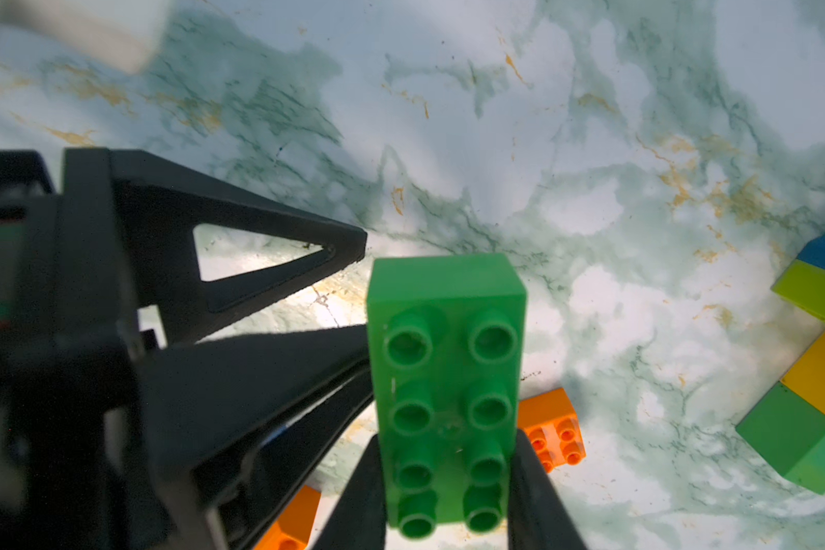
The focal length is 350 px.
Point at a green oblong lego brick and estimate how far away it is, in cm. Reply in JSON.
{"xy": [445, 382], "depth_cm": 7.4}
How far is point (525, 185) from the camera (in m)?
0.161
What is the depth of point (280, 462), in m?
0.098
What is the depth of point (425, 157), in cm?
15.5
